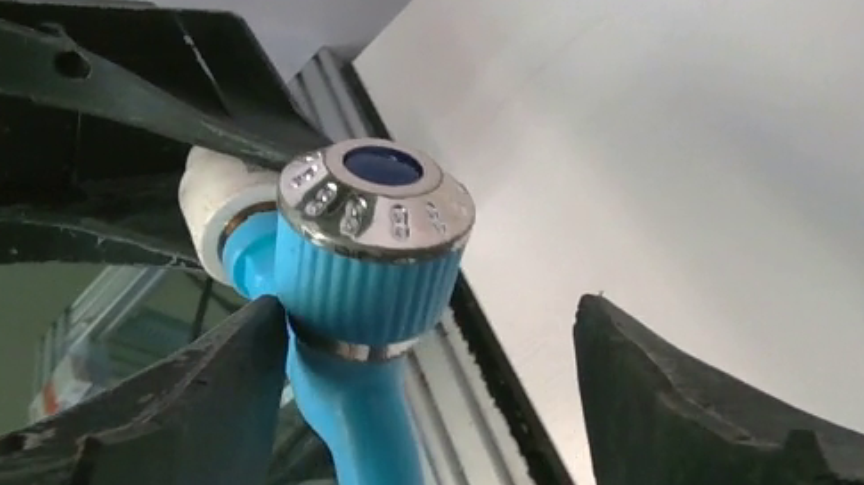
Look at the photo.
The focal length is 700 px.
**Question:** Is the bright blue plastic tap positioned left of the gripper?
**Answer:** Yes

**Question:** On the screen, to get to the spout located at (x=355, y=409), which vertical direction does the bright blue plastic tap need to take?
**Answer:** down

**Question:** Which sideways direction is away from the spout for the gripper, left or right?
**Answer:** right

